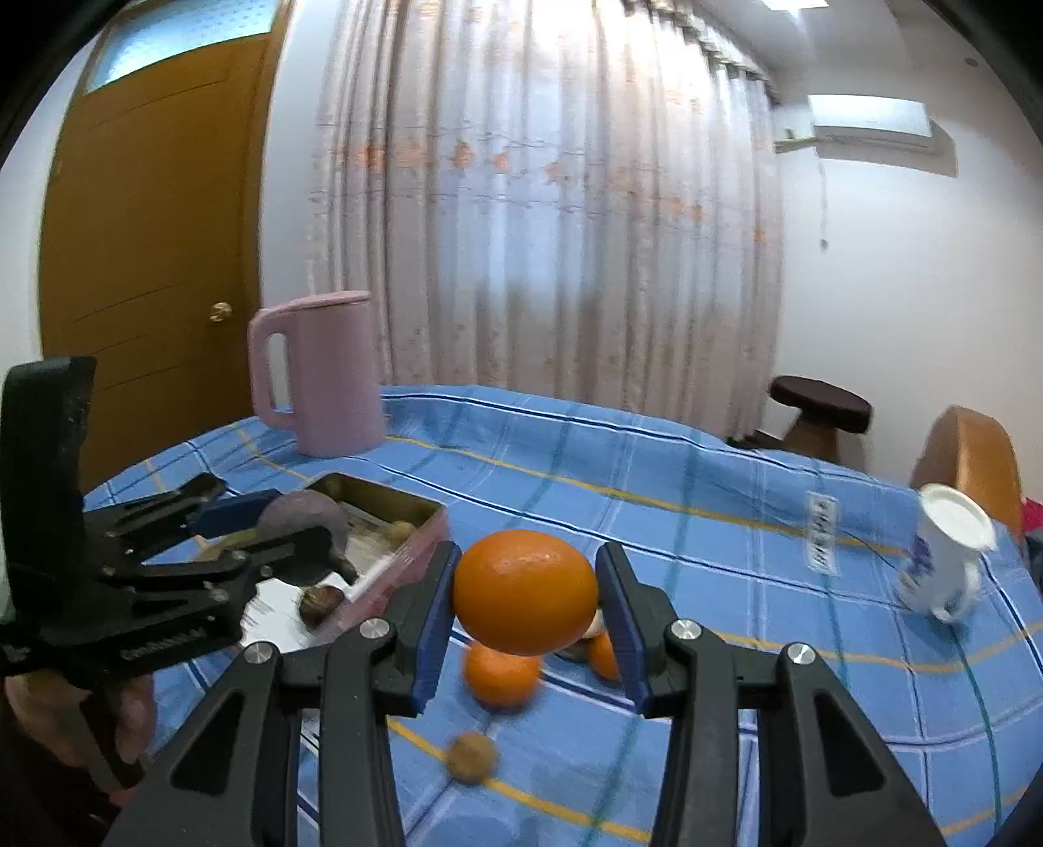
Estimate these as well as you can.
### Would a depth camera at this viewpoint give the pink pitcher a lesser depth reading than the orange @ (523, 586)?
no

### Suppose a leash fixed at the camera lets a toy go as far as the orange @ (523, 586) at most. Could the toy get to the pink pitcher?
no

### If you cropped rows off the bottom of the photo one at a time, which of the pink pitcher or the orange @ (523, 586) would disappear first?
the orange

### Which direction, right or left, should a viewer glance to move from the pink pitcher over to the orange @ (523, 586) in this picture?
right

### Nudge the pink pitcher a little rightward in the picture: are the orange @ (523, 586) and the pink pitcher then further apart or closer together?
closer together

### Trimming the picture strip by strip from its top, does the pink pitcher survive longer than the orange @ (523, 586)?
no

